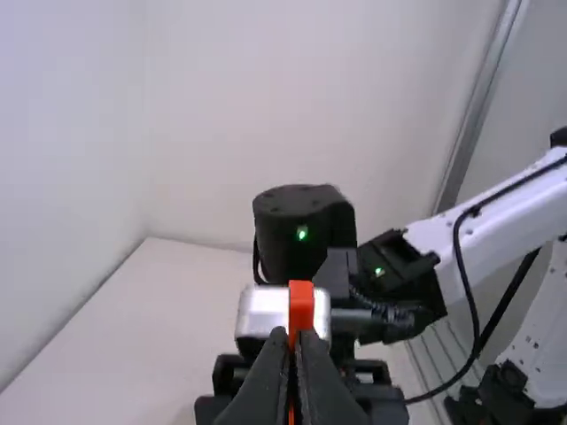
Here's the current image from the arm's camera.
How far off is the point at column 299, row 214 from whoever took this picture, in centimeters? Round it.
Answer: 23
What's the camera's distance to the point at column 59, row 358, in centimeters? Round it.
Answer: 57
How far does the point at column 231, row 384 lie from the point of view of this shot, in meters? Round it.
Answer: 0.20
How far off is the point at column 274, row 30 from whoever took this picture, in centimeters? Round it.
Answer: 79
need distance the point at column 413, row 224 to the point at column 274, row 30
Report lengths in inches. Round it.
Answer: 26
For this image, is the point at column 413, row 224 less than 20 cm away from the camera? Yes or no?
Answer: no
